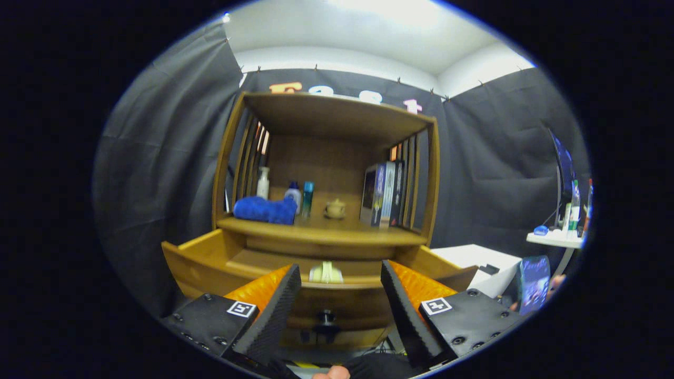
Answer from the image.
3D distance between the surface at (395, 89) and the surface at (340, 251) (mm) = 1409
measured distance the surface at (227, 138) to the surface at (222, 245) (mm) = 302
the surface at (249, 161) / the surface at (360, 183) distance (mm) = 466
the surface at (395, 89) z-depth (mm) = 1106
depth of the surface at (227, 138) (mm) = 333
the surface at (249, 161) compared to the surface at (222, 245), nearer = surface at (222, 245)
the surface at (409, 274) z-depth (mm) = 108
